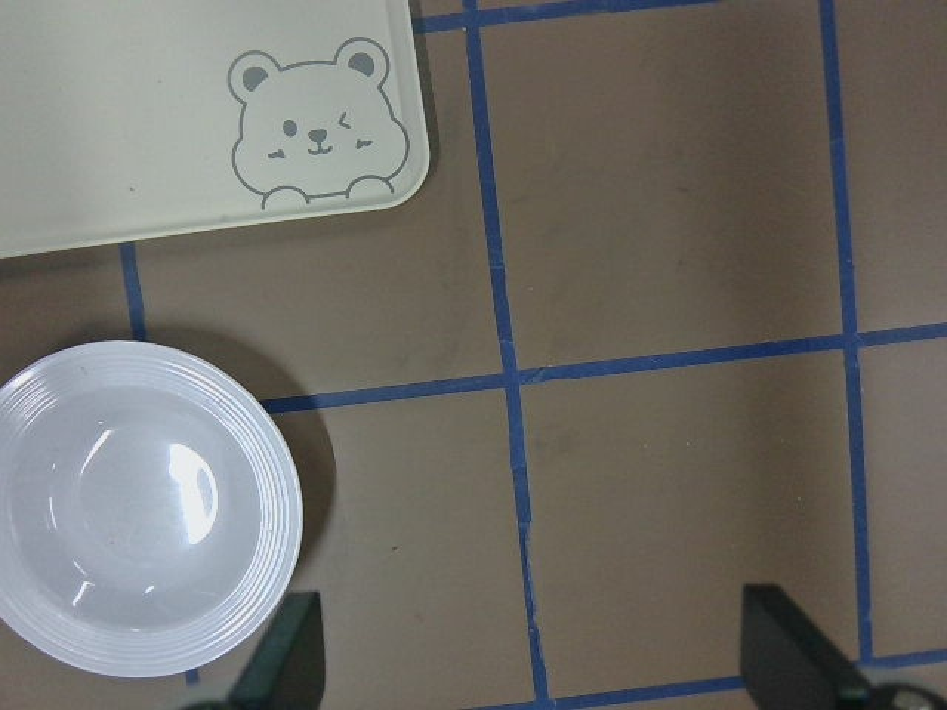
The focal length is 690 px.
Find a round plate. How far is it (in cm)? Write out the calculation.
Location: (283, 519)
Edge pixels: (151, 343), (151, 676)
Size in the image = 676 - 343 = 333 px
Physical size ≈ 22.3 cm
Distance from the camera = focal length · physical size / size in the image = 690 · 22.3 / 333 = 46.2 cm
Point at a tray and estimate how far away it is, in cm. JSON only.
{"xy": [148, 119], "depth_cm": 44.4}
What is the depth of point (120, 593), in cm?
46.5
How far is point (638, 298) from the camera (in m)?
0.468
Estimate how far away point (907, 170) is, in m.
0.464
